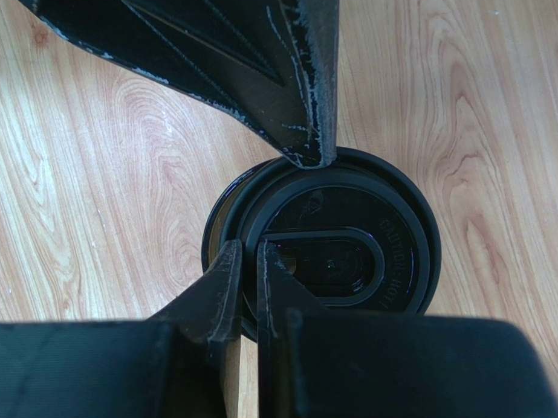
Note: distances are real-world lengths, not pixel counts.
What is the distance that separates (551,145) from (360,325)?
29.9cm

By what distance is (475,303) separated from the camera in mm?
276

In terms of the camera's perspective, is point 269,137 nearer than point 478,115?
Yes

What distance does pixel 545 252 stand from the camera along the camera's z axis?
0.906ft

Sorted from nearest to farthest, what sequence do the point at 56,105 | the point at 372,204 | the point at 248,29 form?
the point at 248,29 → the point at 372,204 → the point at 56,105

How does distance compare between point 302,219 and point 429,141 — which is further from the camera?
point 429,141

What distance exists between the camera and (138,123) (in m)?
0.26

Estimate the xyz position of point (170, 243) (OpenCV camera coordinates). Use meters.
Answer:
(-0.075, 0.024, 0.264)

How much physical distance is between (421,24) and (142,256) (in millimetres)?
244

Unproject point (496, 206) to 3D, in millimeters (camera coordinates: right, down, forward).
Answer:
(146, -1, 273)

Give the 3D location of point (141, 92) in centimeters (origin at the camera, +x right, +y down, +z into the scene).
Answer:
(-9.3, -8.0, 25.7)

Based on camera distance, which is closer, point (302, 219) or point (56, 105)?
point (302, 219)

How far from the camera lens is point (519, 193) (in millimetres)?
273

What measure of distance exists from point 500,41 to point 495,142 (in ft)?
0.22

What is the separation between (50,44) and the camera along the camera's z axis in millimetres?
252

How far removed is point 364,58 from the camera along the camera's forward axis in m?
0.26

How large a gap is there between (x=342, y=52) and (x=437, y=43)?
63 mm

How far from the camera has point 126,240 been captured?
26.2 cm

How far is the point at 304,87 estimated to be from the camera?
8.2 centimetres

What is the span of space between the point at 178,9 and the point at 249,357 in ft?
0.80

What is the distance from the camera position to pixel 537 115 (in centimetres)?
27.1

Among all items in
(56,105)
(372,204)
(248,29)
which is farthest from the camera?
(56,105)

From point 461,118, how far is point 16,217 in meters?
0.31
